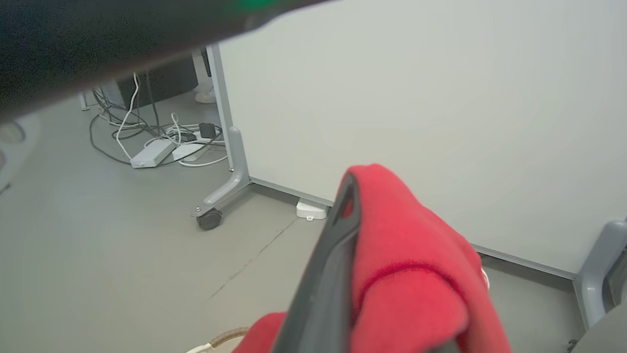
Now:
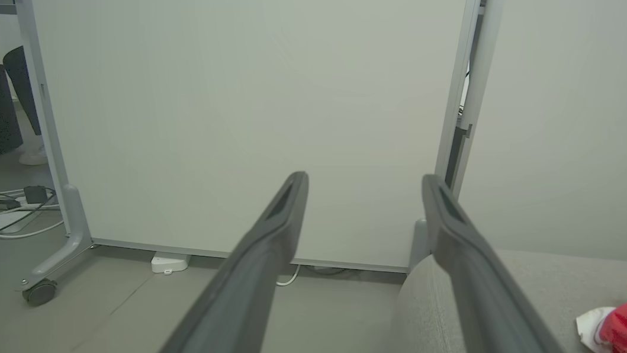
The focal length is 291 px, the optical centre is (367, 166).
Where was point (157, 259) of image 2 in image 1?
[301, 205]
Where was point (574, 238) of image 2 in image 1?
out of view
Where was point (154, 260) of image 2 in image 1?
[299, 205]
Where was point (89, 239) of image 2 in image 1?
[247, 177]
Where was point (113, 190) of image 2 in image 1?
[269, 136]
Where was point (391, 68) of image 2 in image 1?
out of view
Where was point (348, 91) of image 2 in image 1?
[550, 36]
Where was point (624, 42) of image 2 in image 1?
out of view
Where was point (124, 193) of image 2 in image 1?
[278, 140]
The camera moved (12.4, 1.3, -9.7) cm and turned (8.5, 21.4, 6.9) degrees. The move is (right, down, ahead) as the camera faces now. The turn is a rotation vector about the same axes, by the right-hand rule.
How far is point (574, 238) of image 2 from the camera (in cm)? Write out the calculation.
Same point in image 1: out of view, so can't triangulate
Depth by eye ≈ 77.7 cm
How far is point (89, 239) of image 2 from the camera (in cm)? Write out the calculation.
Same point in image 1: (247, 177)
Lens distortion: too large to triangulate
Depth by eye ≈ 79.9 cm
